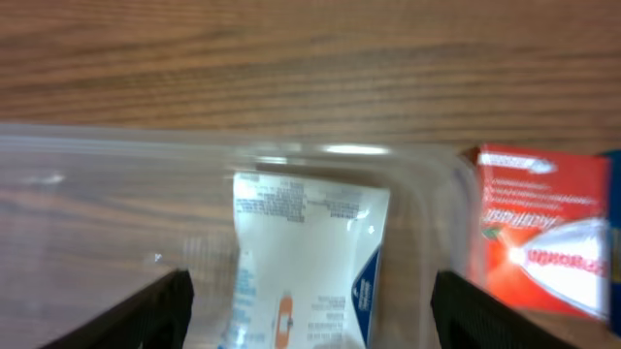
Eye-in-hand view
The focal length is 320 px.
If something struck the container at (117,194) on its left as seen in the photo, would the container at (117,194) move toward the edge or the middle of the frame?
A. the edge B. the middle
B
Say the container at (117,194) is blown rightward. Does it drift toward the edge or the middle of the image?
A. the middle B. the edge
A
